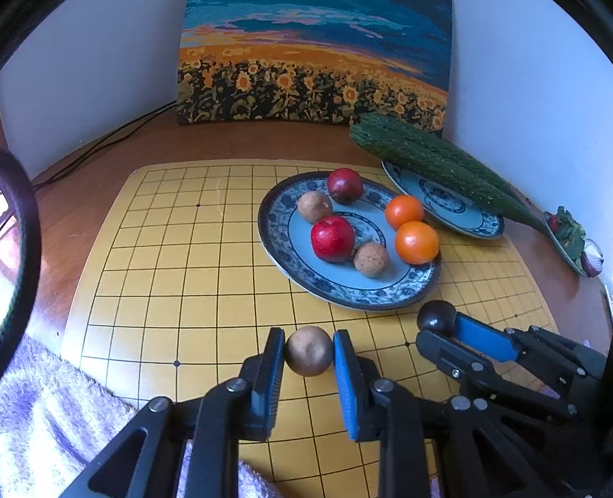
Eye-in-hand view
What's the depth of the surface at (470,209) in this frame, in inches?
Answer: 10.8 in
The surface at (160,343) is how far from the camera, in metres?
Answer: 0.123 m
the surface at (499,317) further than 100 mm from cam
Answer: yes
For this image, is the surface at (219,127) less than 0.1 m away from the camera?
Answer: no
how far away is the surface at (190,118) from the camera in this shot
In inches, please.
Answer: 12.8 in
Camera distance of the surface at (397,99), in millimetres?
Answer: 384 mm
